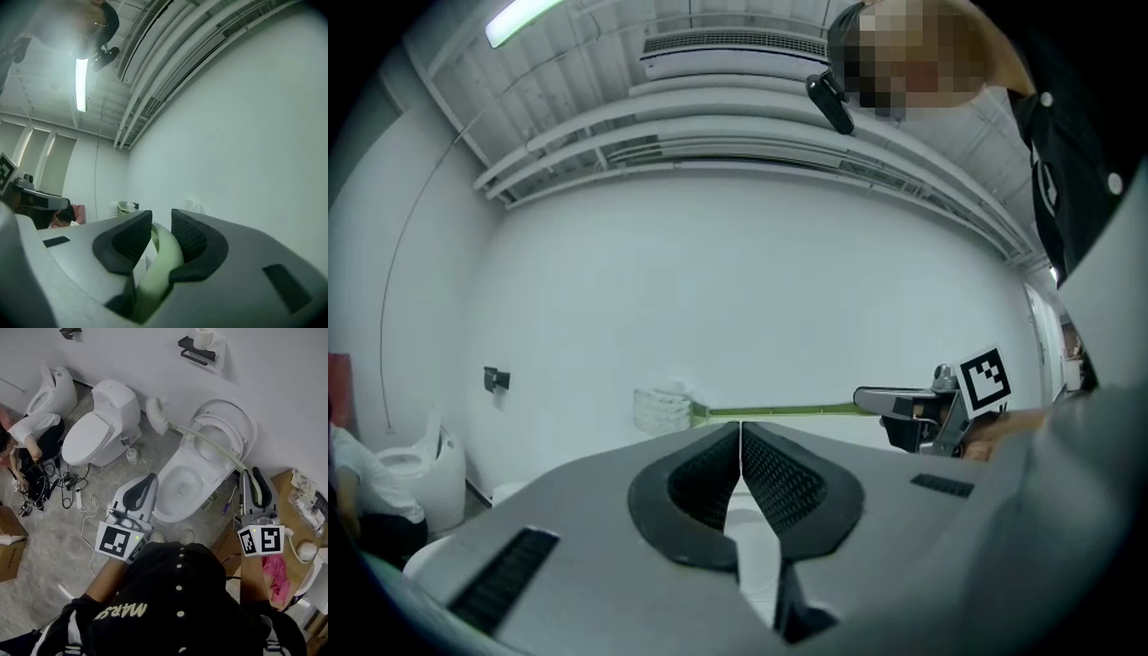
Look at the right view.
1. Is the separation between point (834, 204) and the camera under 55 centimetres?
no
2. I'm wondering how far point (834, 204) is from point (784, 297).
79 centimetres or so.
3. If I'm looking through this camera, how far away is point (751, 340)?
I'd estimate 80 centimetres.
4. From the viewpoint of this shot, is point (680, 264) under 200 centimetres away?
yes
